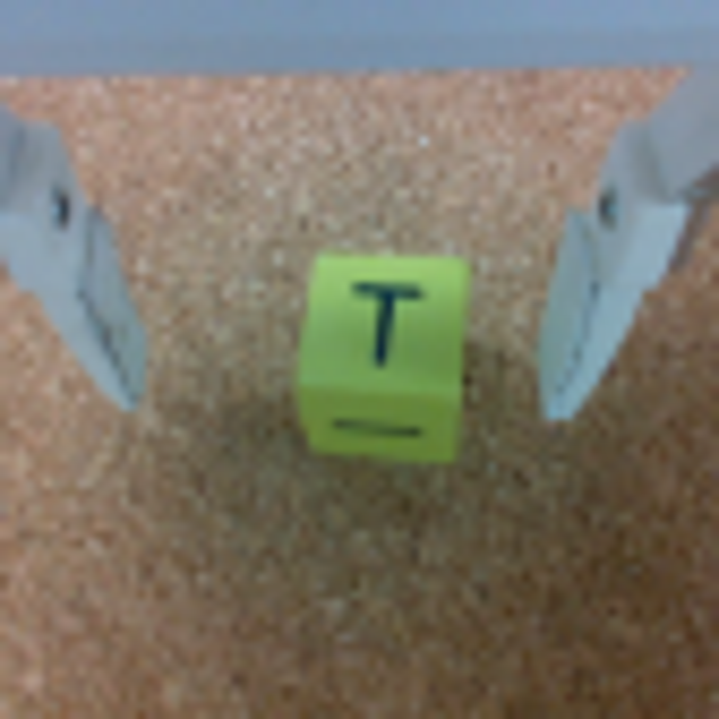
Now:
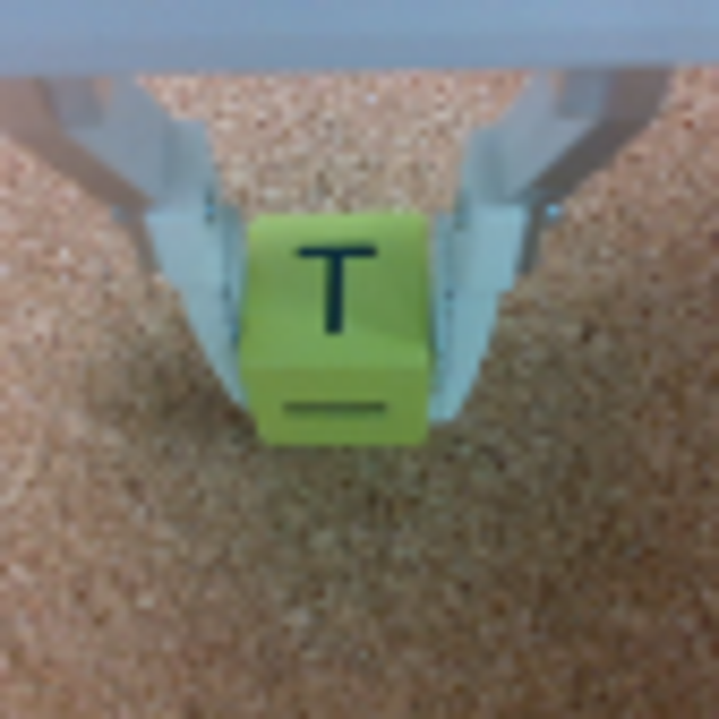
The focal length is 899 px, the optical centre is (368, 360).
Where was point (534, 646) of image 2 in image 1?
[539, 646]
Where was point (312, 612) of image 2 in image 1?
[347, 601]
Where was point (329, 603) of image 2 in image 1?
[362, 595]
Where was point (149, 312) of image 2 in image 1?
[217, 325]
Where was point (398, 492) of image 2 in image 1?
[429, 501]
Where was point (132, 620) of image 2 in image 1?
[190, 595]
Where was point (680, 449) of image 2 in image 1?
[684, 482]
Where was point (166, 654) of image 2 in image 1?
[218, 628]
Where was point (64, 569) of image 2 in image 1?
[133, 546]
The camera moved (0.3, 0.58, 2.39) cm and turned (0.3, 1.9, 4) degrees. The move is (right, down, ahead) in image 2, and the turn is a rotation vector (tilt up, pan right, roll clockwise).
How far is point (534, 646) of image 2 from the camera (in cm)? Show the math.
Same point in image 1: (539, 646)
Lens distortion: small
With the camera's turn undone = (539, 646) rotated by (-0.3, -1.9, -4) degrees = (528, 638)
Parallax in y = 638 - 646 = -8 px, too small to triangulate
Estimated depth ≈ 16.6 cm
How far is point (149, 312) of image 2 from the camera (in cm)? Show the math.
Same point in image 1: (217, 325)
Lens distortion: small
With the camera's turn undone = (217, 325) rotated by (-0.3, -1.9, -4) degrees = (184, 341)
Parallax in x = 184 - 149 = 35 px
Pixels from centre = 184 - 368 = -184 px
Depth = (focal length × move right - pixels from centre × move ahead) / parallax = (899 × 0.3 - (-184) × 2.39) / 35 = (269.7 - (-439.76)) / 35 = 709.46 / 35 = 20.3 cm
